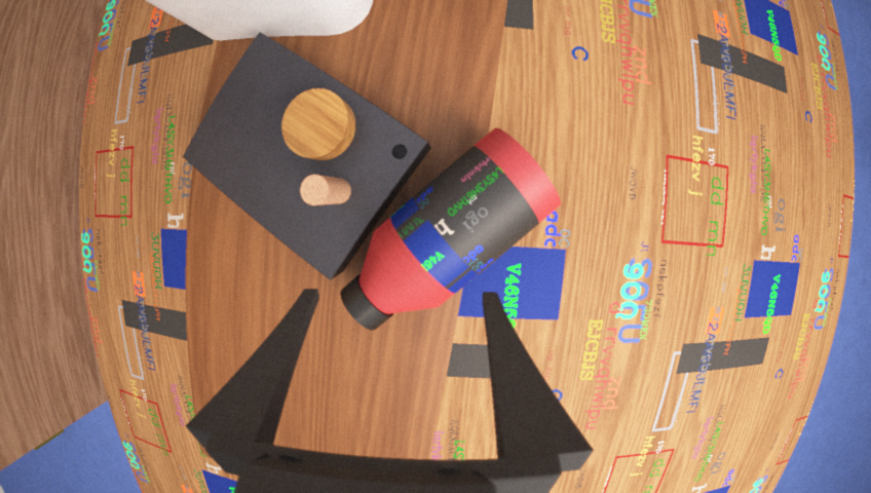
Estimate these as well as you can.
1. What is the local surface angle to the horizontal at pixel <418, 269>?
5°
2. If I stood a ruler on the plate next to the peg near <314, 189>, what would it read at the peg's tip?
4 centimeters
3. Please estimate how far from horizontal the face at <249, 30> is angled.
90°
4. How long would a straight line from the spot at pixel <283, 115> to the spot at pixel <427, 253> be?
11 centimeters
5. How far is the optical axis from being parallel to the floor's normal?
8°
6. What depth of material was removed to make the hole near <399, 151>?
1 centimeter
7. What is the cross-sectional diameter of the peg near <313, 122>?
4 centimeters
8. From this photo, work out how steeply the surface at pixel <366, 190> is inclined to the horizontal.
0°
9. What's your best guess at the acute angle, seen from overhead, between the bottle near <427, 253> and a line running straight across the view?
41°
